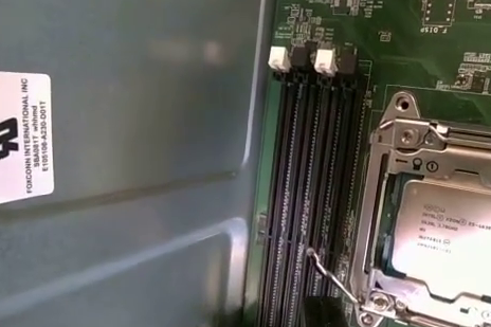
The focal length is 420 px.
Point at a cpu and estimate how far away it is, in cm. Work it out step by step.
Position in the image: (460, 235)
Endpoints: (445, 299), (463, 189)
Span in pixels = sqrt((463 - 445)^2 + (299 - 189)^2) = 111 px
Real span: about 4.3 cm
Distance from the camera = focal length * real span / span in pixels = 420 * 4.3 / 111 = 16.3 cm
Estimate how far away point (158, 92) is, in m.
0.135
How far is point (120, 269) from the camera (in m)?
0.137
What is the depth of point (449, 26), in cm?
15.5
